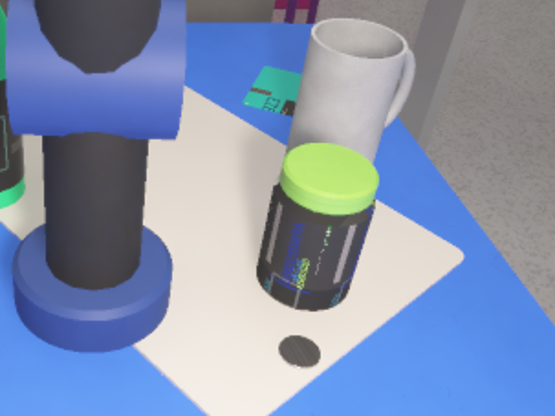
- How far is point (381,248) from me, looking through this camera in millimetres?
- 549 millimeters
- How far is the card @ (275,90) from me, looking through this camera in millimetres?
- 718 millimeters
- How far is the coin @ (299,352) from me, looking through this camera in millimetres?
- 452 millimeters
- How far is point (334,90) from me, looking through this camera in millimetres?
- 546 millimeters
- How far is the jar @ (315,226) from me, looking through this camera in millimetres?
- 435 millimeters
